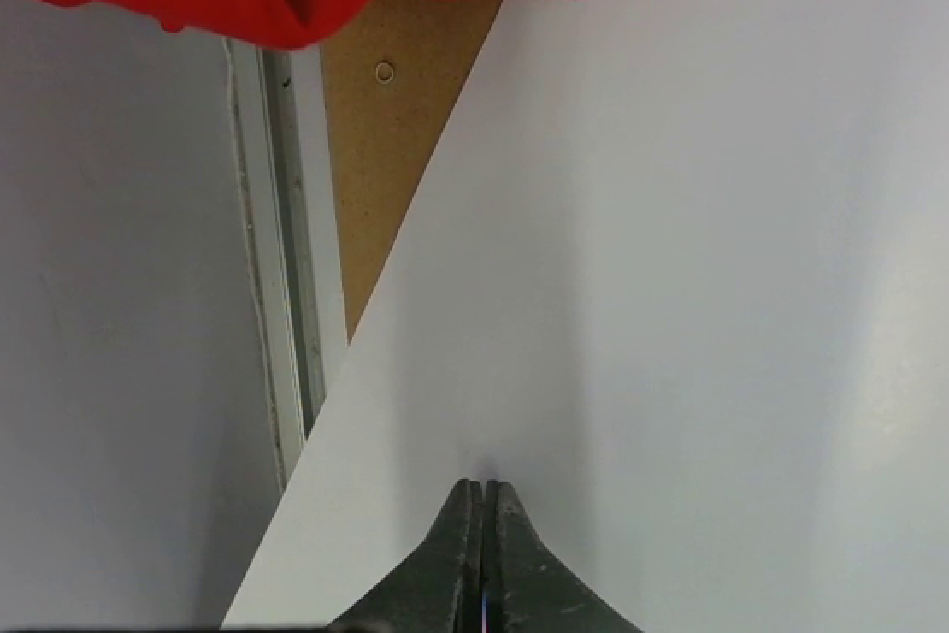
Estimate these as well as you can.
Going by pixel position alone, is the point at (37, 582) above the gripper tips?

no

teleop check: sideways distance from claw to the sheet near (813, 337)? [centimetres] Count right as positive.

5.2

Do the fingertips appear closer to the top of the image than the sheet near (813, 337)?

no

